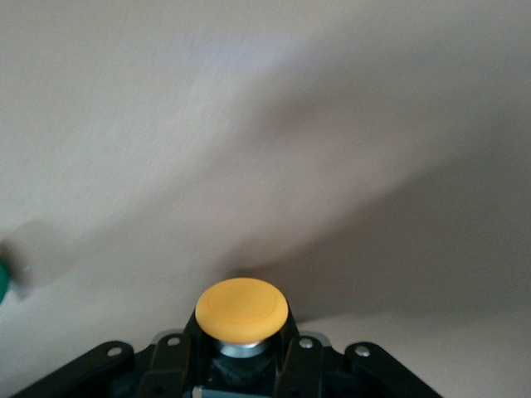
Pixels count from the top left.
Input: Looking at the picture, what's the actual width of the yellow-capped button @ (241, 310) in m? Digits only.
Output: 0.037
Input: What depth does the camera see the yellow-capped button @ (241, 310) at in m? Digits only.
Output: 0.128
